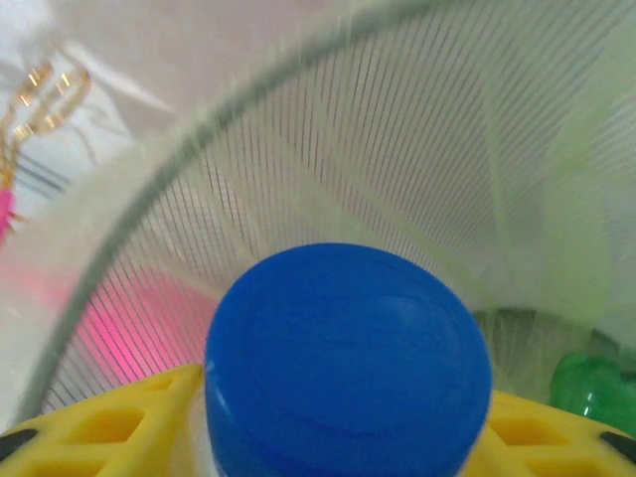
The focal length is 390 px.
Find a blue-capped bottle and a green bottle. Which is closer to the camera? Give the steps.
Blue-capped bottle: pixel (348, 367), depth ~ 5.9 cm
Green bottle: pixel (590, 388), depth ~ 24.4 cm
Compare the depths: 5.9 < 24.4
Closer: blue-capped bottle
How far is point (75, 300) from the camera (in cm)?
15.7
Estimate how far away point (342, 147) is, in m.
0.181
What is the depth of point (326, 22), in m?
0.148
